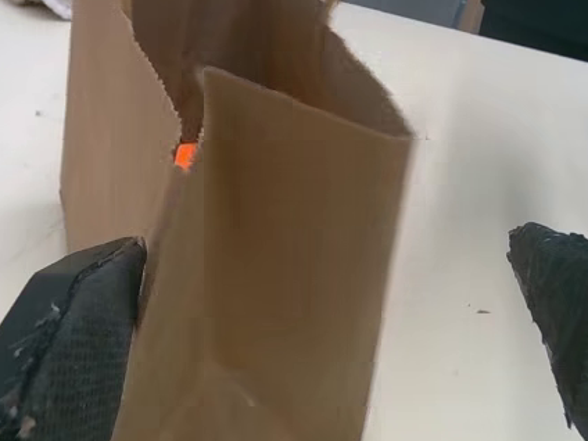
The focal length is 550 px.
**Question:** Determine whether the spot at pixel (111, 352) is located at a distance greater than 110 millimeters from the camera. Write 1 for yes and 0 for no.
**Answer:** 0

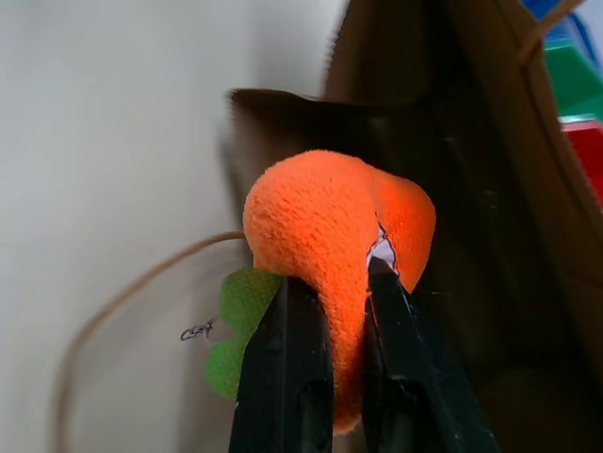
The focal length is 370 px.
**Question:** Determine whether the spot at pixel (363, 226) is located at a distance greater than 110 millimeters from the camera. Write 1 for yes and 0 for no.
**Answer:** 0

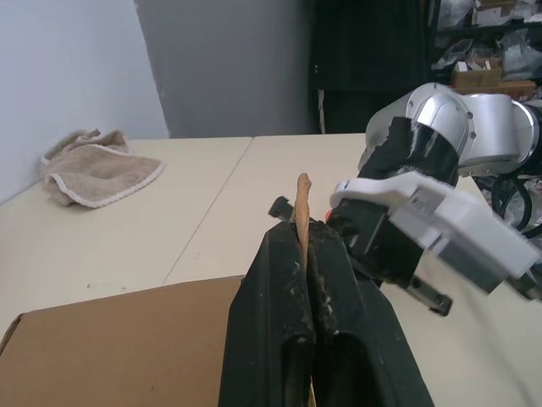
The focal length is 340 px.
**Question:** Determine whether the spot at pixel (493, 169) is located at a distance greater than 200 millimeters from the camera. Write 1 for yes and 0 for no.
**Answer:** 1

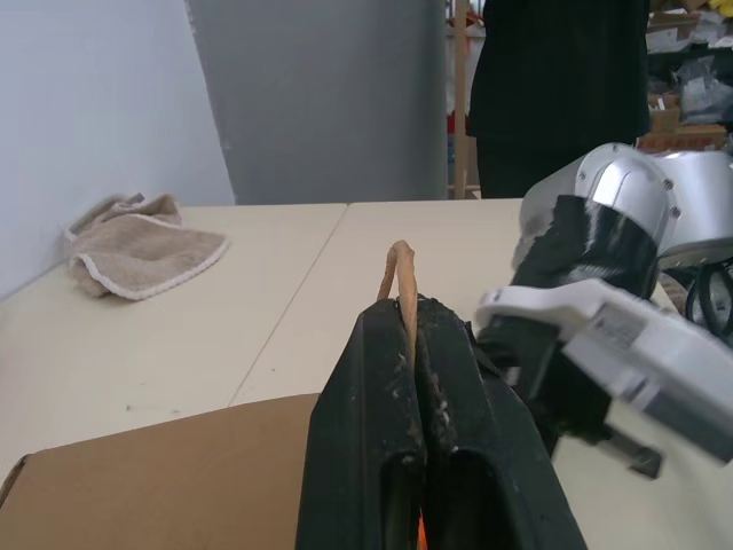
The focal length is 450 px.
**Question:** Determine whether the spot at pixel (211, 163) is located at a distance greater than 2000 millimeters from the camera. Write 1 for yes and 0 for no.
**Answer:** 0

